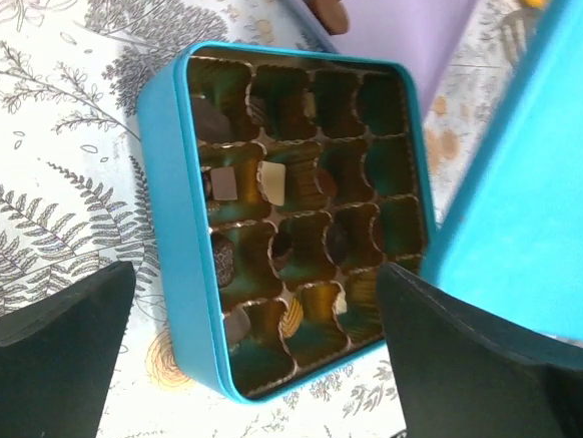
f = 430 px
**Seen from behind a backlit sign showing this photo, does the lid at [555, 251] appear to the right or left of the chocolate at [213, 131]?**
Left

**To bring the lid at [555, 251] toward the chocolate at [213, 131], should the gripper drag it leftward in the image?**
Yes

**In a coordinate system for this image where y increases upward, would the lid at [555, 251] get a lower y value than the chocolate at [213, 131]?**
Yes

